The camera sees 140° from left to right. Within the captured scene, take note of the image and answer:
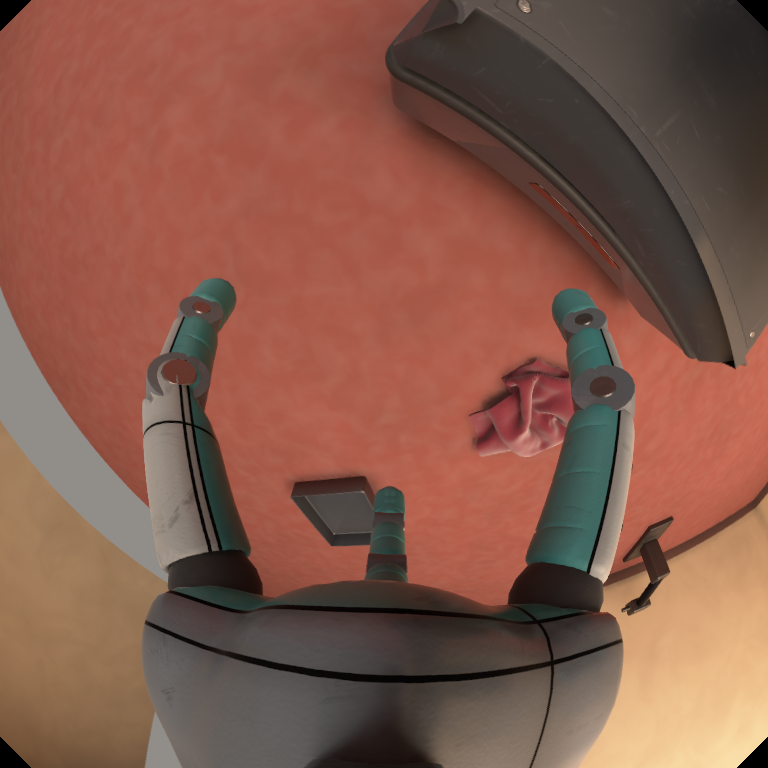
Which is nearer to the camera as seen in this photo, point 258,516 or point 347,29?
point 347,29

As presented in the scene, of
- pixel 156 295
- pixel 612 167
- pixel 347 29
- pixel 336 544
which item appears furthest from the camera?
pixel 336 544

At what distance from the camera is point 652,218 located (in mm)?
150

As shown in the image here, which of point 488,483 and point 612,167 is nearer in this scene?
point 612,167

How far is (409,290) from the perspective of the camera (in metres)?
0.43

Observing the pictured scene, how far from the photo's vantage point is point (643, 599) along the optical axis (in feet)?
2.73

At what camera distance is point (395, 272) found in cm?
41.6

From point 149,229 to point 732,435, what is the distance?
165.1 centimetres

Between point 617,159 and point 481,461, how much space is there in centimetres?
59.3

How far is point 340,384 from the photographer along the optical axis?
0.53m

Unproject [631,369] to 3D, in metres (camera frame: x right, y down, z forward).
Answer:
(0.481, -0.028, 0.479)

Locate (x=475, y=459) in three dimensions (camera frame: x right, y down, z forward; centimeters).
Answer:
(19.2, 15.8, 62.6)

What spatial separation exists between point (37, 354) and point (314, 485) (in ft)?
3.11

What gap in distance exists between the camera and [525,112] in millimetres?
137

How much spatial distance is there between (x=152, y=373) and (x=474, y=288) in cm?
42.6

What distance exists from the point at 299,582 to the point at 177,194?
4.689 feet

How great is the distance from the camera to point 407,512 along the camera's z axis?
752 mm

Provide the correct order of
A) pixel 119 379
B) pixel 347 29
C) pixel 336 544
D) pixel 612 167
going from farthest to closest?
pixel 336 544 > pixel 119 379 > pixel 347 29 > pixel 612 167

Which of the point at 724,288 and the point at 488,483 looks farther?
the point at 488,483

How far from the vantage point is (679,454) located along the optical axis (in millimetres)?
625

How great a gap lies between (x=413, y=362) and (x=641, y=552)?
145.0 centimetres

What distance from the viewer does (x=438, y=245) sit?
39.0cm

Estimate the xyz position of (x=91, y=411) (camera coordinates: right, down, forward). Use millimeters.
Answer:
(-848, 80, 629)
